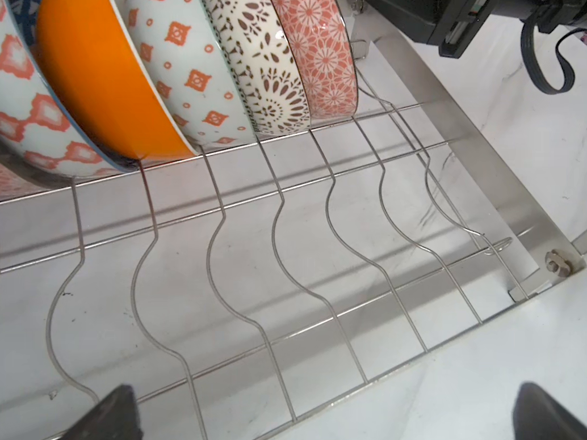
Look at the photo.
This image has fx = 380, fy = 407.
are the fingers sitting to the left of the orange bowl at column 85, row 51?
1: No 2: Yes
1

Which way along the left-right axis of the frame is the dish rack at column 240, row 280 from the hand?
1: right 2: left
2

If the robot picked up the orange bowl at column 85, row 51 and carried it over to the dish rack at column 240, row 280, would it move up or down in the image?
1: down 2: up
1

